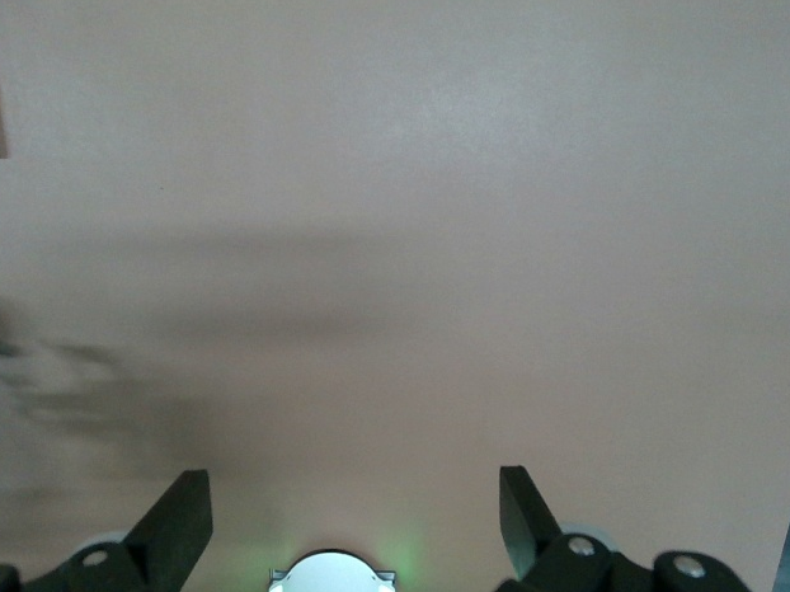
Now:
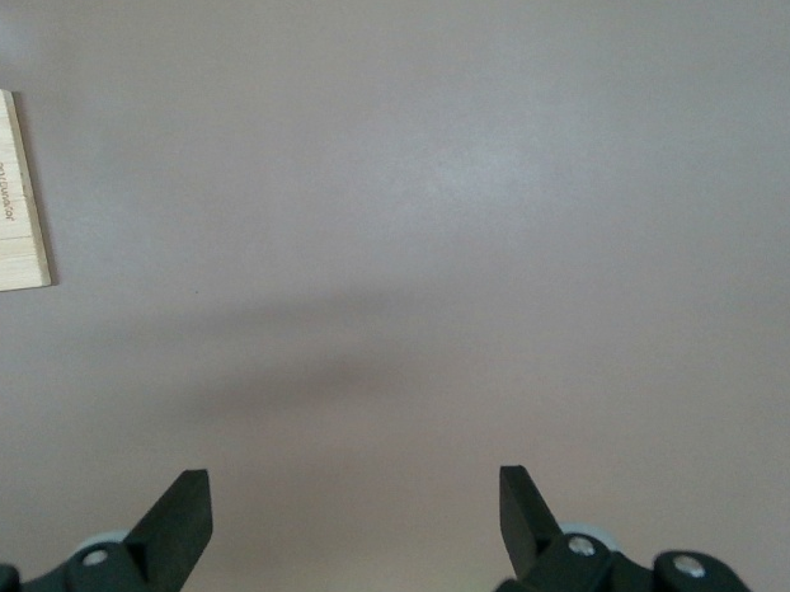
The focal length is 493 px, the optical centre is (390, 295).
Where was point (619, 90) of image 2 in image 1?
[635, 36]
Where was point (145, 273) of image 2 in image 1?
[106, 160]
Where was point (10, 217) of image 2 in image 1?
out of view
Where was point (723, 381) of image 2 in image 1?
[677, 350]
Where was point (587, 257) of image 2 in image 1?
[571, 208]
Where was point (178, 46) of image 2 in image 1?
out of view
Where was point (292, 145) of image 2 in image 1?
[282, 40]
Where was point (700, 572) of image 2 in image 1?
on the gripper
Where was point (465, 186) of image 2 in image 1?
[460, 115]
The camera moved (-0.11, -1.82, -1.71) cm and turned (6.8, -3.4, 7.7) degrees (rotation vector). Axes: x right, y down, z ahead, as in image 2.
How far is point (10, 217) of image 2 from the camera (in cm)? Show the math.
Match in image 1: out of view, so can't triangulate
Estimated depth: about 60.0 cm
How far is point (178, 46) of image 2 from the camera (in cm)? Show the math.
Match in image 1: out of view, so can't triangulate
Estimated depth: about 58.5 cm
